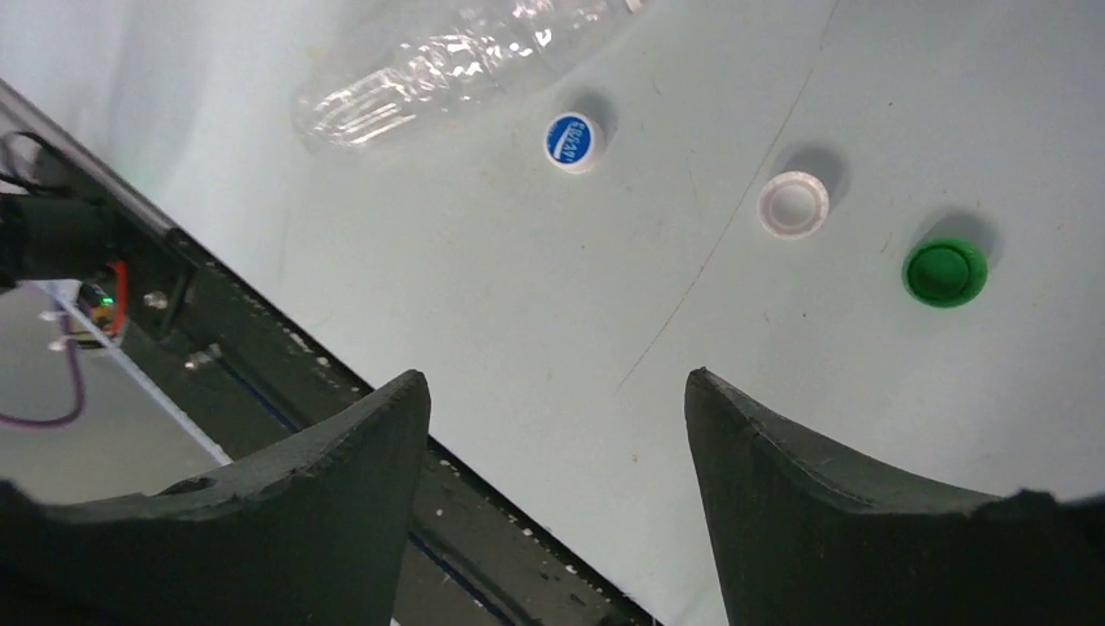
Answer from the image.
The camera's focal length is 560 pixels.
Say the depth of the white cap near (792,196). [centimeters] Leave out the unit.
26.3

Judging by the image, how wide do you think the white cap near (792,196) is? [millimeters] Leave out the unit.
30

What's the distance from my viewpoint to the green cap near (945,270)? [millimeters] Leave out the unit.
244

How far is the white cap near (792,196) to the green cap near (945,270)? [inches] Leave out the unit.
2.8

